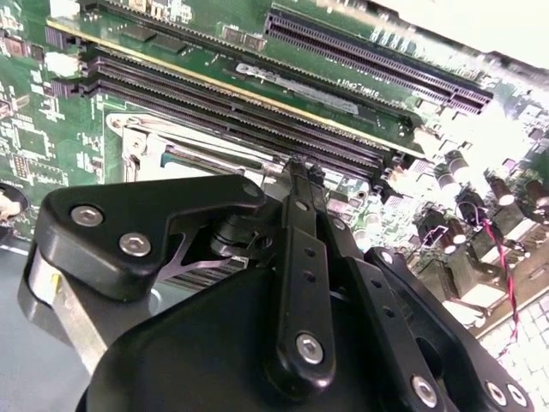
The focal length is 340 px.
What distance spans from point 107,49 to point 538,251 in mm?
213

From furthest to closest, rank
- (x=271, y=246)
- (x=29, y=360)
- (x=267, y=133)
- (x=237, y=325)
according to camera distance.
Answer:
(x=29, y=360) > (x=267, y=133) > (x=271, y=246) > (x=237, y=325)

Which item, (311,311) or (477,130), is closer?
(311,311)

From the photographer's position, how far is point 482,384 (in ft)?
0.25

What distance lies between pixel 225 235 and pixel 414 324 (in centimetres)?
6.2

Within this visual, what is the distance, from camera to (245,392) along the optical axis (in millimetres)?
59

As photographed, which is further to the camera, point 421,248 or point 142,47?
point 421,248

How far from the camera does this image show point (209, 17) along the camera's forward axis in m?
0.13

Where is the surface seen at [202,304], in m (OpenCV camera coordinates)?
(-0.015, 0.021, 0.071)

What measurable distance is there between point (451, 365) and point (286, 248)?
0.05 m

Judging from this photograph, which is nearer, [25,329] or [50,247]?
[50,247]

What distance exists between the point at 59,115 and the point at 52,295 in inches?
4.89

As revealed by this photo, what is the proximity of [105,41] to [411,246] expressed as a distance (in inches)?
6.84

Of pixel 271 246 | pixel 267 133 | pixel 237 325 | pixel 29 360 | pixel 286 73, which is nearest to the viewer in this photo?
pixel 237 325

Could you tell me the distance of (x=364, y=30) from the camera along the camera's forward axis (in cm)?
12.5

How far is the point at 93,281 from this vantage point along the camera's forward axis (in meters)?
0.07

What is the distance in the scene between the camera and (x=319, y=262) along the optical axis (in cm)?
9.0

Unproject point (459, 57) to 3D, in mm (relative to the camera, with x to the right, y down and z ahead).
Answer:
(70, -56, 127)

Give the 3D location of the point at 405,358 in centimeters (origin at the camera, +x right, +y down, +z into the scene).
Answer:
(2.7, 3.2, 7.0)

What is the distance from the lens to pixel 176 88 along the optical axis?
0.15 meters

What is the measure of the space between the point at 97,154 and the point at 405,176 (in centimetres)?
15.3

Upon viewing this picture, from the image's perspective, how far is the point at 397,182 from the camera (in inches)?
5.71

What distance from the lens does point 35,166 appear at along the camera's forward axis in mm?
189
